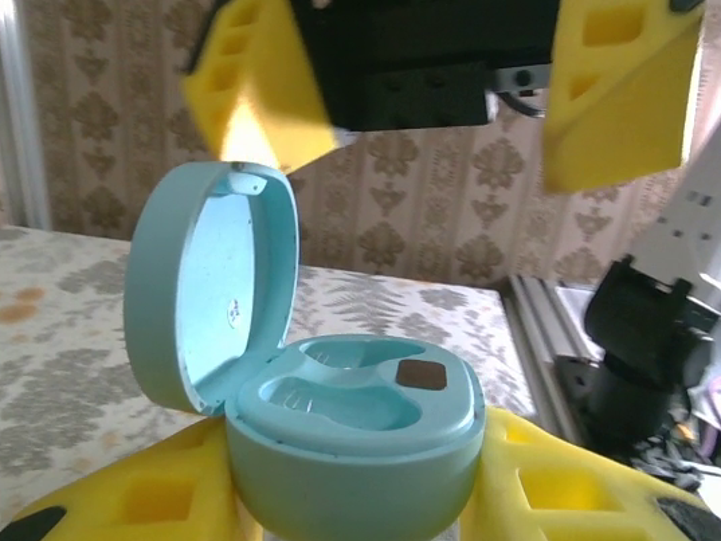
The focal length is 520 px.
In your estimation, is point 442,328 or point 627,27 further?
point 442,328

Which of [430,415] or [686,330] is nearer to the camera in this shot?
[430,415]

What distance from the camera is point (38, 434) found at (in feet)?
1.30

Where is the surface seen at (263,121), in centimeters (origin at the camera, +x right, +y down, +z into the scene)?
(-2.7, -4.2, 14.5)

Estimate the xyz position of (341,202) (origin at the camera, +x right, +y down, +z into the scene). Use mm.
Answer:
(-27, -97, 736)

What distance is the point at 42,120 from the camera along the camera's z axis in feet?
2.41

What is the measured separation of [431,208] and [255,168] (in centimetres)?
65.0

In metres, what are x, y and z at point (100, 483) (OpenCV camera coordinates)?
(-0.034, 0.028, 0.067)

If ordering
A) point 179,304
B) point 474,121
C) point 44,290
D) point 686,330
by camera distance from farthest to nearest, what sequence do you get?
point 44,290, point 686,330, point 474,121, point 179,304

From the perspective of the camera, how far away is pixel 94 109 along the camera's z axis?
2.360 feet

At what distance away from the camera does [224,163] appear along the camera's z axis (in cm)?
8.0

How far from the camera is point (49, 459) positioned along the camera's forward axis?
376mm

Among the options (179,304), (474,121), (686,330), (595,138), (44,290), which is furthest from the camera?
(44,290)

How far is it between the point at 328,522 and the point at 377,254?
0.70 m

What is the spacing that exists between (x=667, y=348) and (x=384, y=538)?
0.39 m

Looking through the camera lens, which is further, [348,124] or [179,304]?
[348,124]

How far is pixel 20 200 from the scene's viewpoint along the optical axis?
75.4cm

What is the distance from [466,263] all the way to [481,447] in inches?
27.39

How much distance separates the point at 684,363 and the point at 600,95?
36.4cm

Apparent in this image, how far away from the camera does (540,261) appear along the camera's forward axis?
2.440 feet

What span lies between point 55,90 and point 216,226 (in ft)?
2.56

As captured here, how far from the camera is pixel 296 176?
0.73 meters

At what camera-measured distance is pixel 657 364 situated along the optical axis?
15.44 inches
